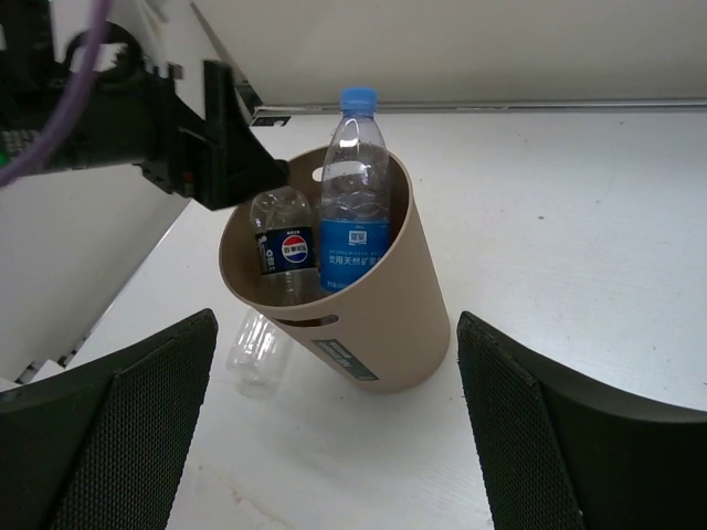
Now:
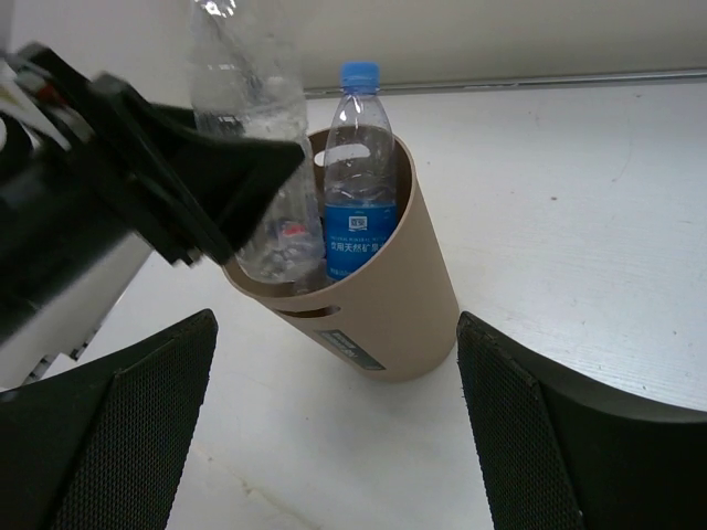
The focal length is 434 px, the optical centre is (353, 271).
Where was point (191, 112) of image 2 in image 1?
moved
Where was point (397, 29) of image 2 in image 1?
[392, 51]
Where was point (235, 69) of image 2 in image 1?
moved
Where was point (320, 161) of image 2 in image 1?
[318, 177]
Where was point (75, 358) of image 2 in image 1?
[63, 365]
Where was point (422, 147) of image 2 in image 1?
[415, 164]
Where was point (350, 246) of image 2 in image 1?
[350, 260]
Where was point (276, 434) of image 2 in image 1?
[268, 443]
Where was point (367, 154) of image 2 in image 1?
[364, 171]
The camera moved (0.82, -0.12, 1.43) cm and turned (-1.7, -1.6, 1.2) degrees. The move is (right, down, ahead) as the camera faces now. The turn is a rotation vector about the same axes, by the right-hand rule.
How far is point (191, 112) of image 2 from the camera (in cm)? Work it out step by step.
In image 1: it moved, so can't triangulate
Estimated depth ≈ 25.5 cm
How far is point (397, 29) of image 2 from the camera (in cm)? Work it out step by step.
In image 1: (392, 51)
Lens distortion: small
With the camera's turn undone = (392, 51) rotated by (1.7, 1.6, -1.2) degrees = (400, 33)
Shift in y = 33 - 29 = 4 px, too small to triangulate
Estimated depth ≈ 75.8 cm
